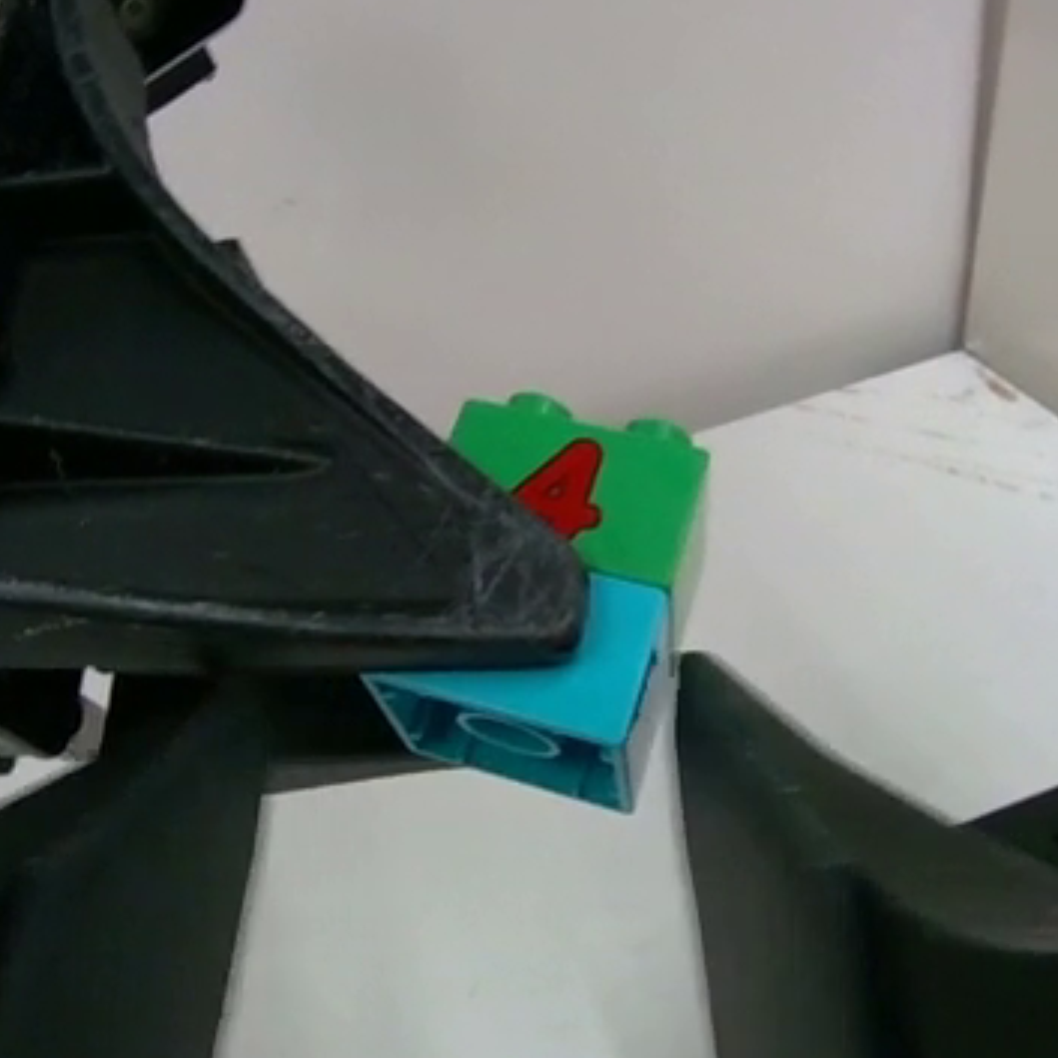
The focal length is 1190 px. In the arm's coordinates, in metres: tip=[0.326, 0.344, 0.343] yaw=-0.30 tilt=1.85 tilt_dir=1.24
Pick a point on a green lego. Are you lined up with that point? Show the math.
Green lego: at (609, 490)
Spot straight below the gripper: (470, 682)
Error right in the image ≈ 0.020 m
Error up in the image ≈ 0.006 m
Image right, in the arm's axes = (cos(yaw), sin(yaw)) = (cos(-0.30), sin(-0.30)) = (0.955, -0.296)
Image up, in the arm's axes = (-sin(yaw), cos(yaw)) = (0.296, 0.955)
Move = error right × image right + error up × image up = 0.020 × (0.955, -0.296) + 0.006 × (0.296, 0.955) = (0.021, 0.000) m
Target = tip + move = (0.326, 0.344) + (0.021, 0.000) = (0.347, 0.344) m
Distance to move = √(0.021² + 0.000²) = 0.021 m
Lined up (within 0.02 m)? 0.021 ≥ 0.02, so no
